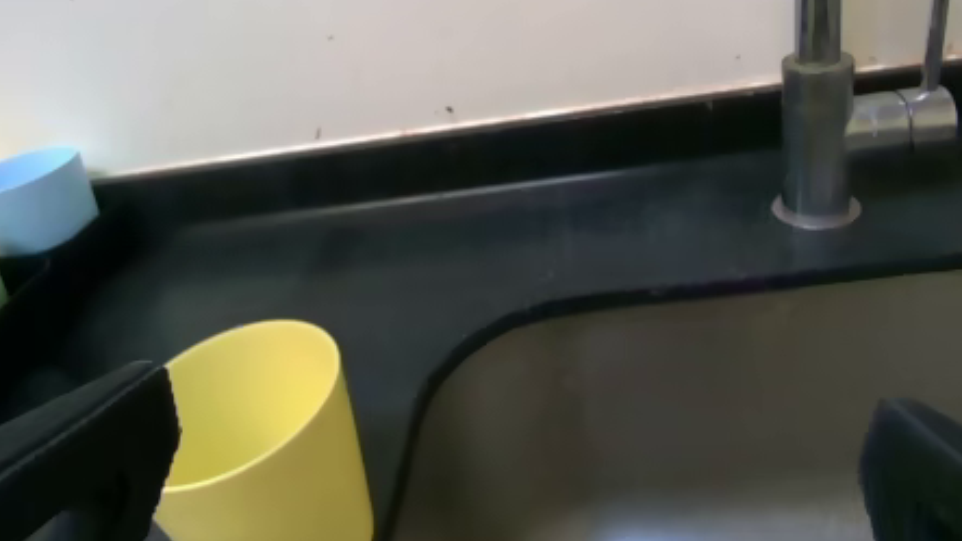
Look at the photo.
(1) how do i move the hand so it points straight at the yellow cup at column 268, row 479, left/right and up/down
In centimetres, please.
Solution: 7.6 cm to the left and 10.4 cm down.
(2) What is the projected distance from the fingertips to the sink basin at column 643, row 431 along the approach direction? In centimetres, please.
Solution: Around 21.3 cm.
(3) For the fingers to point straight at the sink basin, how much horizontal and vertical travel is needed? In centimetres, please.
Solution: 6.6 cm to the right and 24.2 cm down.
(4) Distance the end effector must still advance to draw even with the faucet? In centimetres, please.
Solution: Around 27.0 cm.
